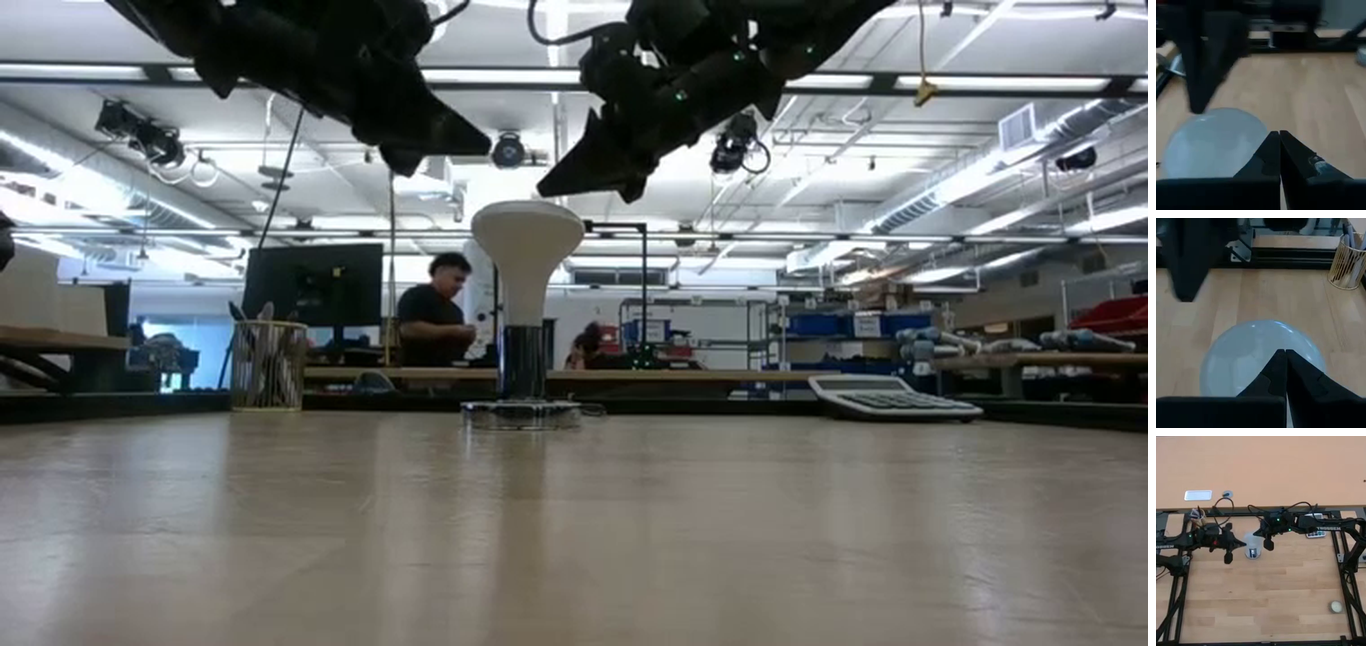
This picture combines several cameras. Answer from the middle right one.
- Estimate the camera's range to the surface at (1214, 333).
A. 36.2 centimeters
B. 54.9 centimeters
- A
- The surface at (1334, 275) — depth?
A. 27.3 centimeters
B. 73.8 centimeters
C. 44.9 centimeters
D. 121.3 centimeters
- C
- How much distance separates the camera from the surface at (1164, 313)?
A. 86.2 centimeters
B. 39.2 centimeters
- B
